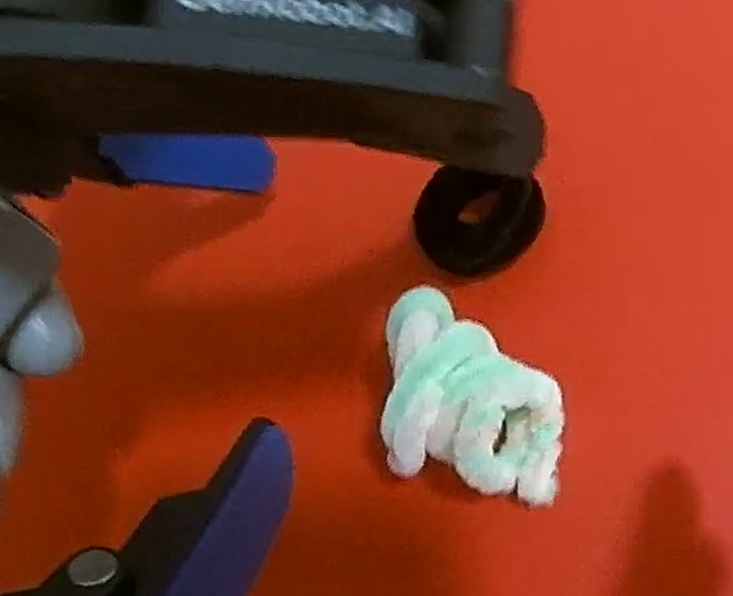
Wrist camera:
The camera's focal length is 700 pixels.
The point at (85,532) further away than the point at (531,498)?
yes
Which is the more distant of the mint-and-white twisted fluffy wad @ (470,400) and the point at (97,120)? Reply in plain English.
It would be the mint-and-white twisted fluffy wad @ (470,400).
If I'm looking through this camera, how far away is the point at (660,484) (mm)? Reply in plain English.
138 mm or so.
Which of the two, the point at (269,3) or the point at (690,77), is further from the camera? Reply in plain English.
The point at (690,77), it's more distant.
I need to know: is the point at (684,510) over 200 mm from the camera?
no
